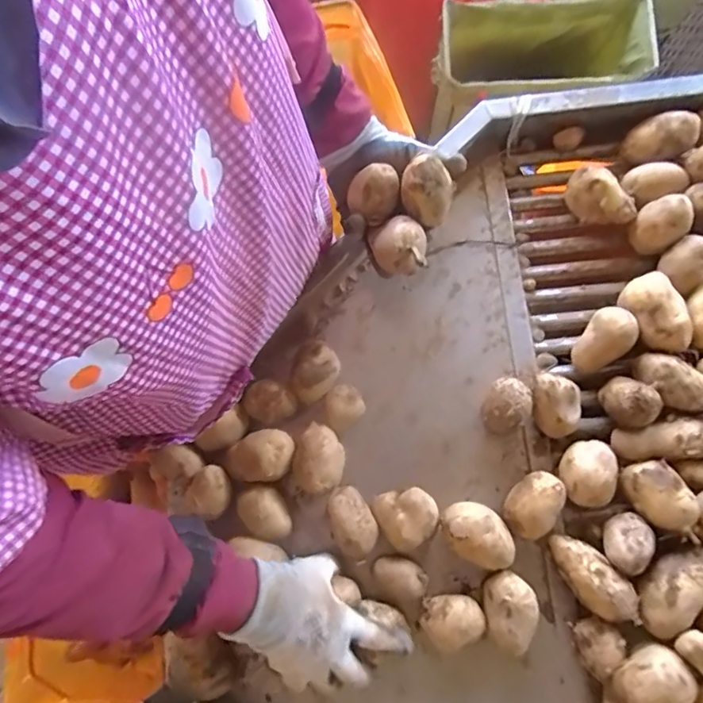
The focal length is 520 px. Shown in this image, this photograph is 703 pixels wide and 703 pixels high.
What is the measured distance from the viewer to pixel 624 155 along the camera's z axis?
2.114 ft

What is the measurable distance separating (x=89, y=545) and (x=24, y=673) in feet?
1.279

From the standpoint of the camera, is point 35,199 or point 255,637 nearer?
point 35,199

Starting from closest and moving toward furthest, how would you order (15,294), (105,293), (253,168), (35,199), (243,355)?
(35,199), (15,294), (105,293), (253,168), (243,355)

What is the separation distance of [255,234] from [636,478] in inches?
17.68

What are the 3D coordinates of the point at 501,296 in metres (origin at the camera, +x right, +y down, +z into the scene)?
(0.180, -0.066, 0.631)

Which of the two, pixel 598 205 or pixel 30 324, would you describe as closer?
pixel 30 324

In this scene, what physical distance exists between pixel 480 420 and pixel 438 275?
18.4 centimetres

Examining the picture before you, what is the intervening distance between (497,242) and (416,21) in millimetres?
733

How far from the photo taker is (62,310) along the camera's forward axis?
0.734 ft

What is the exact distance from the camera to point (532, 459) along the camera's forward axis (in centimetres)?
58.3

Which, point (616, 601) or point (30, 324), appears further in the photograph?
point (616, 601)

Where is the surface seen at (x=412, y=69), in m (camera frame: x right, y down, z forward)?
(0.134, -0.616, 1.144)

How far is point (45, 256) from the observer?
7.99 inches

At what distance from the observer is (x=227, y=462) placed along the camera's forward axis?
1.918ft

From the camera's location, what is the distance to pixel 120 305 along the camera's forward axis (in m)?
0.249

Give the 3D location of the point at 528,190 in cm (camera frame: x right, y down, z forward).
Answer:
(22.8, -20.8, 67.7)

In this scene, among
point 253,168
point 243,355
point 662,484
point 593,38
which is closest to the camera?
point 253,168

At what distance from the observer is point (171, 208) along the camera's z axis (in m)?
0.248

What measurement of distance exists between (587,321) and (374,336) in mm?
247

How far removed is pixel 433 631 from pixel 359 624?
80 mm

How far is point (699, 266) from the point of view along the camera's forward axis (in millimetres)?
575

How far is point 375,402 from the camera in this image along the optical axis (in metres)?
0.630
